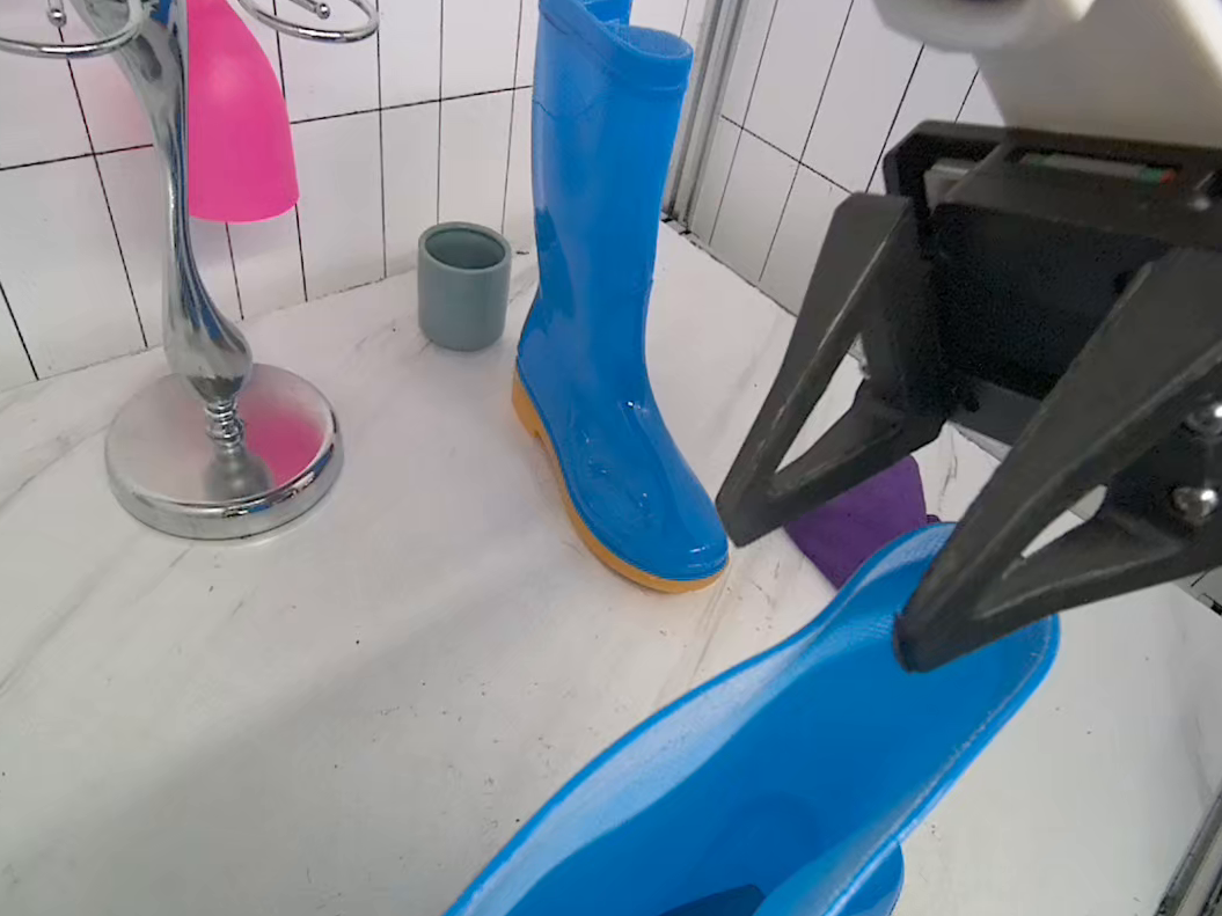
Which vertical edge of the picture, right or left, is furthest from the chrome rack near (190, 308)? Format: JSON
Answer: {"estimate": "right"}
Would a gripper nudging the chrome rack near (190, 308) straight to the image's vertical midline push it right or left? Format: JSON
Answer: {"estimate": "right"}
